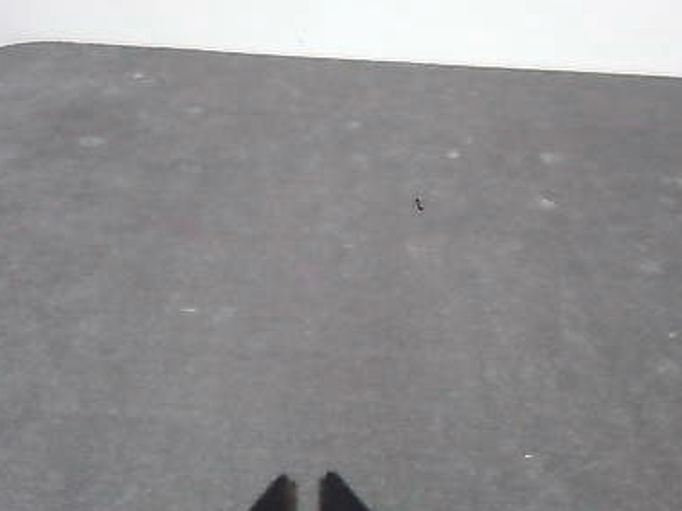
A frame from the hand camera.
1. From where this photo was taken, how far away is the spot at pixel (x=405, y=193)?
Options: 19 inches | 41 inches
19 inches
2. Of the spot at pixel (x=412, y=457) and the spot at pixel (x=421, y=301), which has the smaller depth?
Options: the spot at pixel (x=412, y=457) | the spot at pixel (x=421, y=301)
the spot at pixel (x=412, y=457)
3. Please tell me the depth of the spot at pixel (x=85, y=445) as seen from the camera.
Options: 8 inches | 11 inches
11 inches
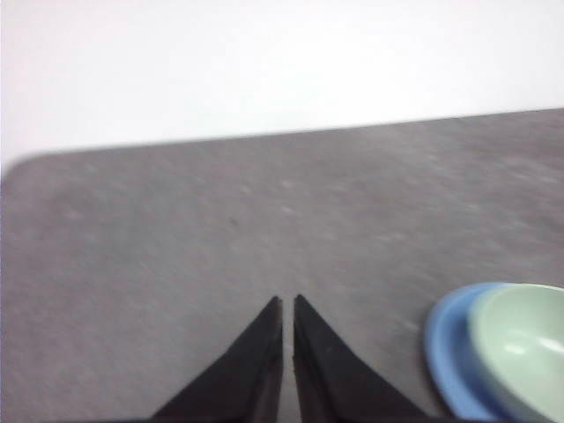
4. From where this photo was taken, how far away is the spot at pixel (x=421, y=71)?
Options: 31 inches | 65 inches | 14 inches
31 inches
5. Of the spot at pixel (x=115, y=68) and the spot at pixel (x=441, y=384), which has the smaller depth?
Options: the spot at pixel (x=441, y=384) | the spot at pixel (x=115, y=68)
the spot at pixel (x=441, y=384)
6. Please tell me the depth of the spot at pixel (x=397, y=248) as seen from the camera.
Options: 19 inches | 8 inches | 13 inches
19 inches
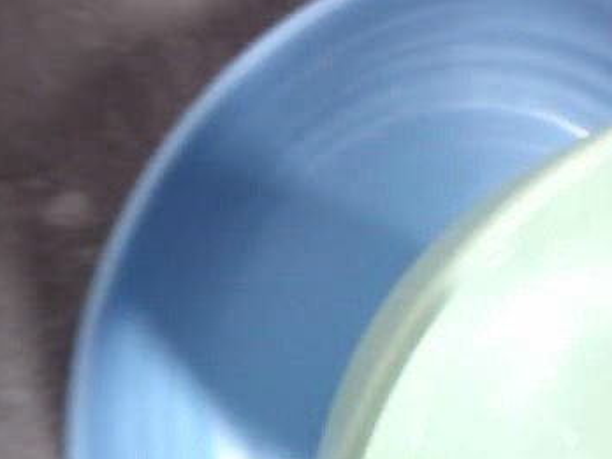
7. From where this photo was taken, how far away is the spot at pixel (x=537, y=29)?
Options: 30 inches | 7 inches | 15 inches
7 inches
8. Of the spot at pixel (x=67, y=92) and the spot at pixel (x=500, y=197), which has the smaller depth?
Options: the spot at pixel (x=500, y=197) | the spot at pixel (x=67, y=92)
the spot at pixel (x=500, y=197)
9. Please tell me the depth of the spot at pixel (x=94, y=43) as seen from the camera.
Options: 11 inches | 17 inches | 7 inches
7 inches
